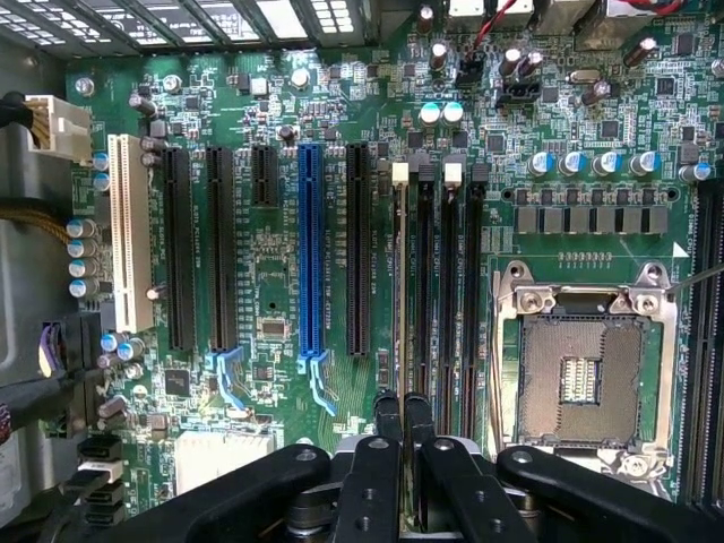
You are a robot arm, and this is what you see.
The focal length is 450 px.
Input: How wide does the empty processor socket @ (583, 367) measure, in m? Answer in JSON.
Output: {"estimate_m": 0.05}
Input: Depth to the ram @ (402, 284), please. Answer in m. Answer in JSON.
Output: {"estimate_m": 0.19}
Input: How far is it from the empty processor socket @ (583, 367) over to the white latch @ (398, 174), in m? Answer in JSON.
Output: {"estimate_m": 0.11}
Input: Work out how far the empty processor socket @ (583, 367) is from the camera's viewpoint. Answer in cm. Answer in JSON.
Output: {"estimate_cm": 19}
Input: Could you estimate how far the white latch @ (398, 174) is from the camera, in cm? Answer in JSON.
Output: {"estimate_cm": 17}
